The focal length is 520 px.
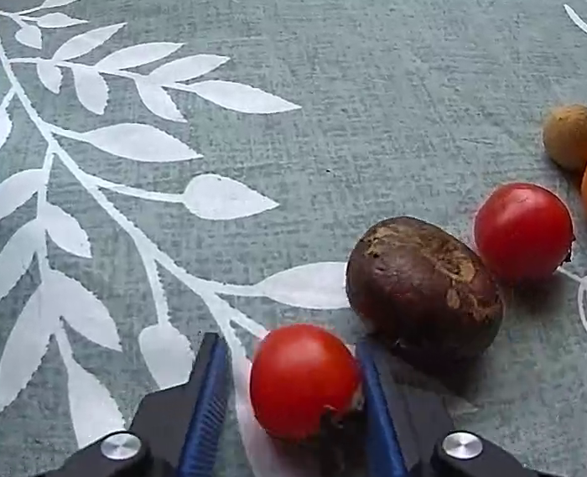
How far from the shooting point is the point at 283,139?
0.18 metres

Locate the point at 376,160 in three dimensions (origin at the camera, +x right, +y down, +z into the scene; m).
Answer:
(0.028, -0.027, 0.175)

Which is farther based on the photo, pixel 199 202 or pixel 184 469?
pixel 199 202

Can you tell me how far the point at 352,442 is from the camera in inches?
4.61

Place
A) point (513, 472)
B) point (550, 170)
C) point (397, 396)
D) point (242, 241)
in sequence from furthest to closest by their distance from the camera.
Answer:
point (550, 170)
point (242, 241)
point (397, 396)
point (513, 472)

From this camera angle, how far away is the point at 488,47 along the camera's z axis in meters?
0.22

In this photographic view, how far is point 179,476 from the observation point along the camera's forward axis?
75 mm

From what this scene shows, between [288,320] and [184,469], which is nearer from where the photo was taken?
[184,469]

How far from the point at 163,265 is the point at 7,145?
0.289 ft

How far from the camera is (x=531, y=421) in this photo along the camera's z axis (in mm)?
120

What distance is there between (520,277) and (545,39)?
161 millimetres

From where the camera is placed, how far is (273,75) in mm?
201

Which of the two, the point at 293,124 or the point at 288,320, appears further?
the point at 293,124

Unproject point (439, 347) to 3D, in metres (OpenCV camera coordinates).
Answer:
(0.035, 0.026, 0.117)

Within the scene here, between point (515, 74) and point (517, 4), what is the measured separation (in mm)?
73

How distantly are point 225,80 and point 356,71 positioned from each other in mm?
54

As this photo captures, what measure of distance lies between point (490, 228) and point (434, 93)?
3.24 inches

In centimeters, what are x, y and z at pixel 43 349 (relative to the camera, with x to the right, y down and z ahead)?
(-6.8, 3.1, 12.7)

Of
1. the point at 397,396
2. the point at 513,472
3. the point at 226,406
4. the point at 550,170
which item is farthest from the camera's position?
the point at 550,170

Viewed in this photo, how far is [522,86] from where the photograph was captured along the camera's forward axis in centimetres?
20.7

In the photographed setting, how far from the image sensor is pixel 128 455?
0.07 meters

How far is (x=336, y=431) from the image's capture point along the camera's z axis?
118 mm

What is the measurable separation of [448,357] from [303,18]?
0.17 meters
